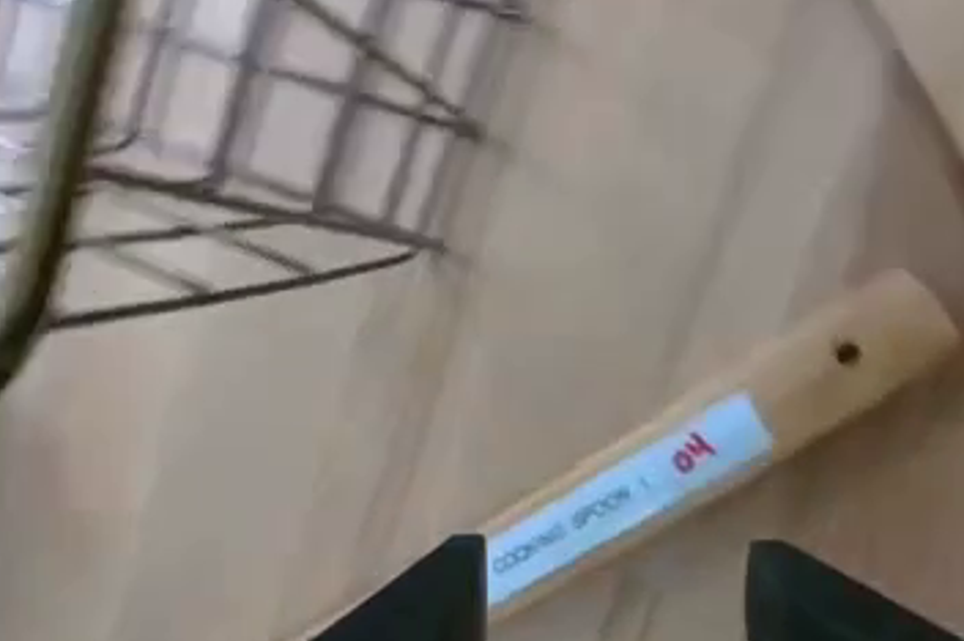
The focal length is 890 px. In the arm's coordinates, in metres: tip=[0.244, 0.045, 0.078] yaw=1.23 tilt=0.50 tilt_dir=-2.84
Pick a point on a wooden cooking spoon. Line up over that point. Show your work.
Wooden cooking spoon: pixel (710, 456)
Going straight down, the gripper lands at: (710, 548)
Error right in the picture ≈ 0.001 m
Error up in the picture ≈ 0.019 m
Picture right, in the arm's axes = (cos(yaw), sin(yaw)) = (cos(1.23), sin(1.23)) = (0.334, 0.942)
Picture up, in the arm's axes = (-sin(yaw), cos(yaw)) = (-0.942, 0.334)
Move = error right × picture right + error up × picture up = 0.001 × (0.334, 0.942) + 0.019 × (-0.942, 0.334) = (-0.018, 0.007) m
Goal = tip + move = (0.244, 0.045) + (-0.018, 0.007) = (0.226, 0.052) m
Length of the move = √((-0.018)² + 0.007²) = 0.019 m
Lined up already (within 0.02 m)? 0.019 < 0.02, so yes
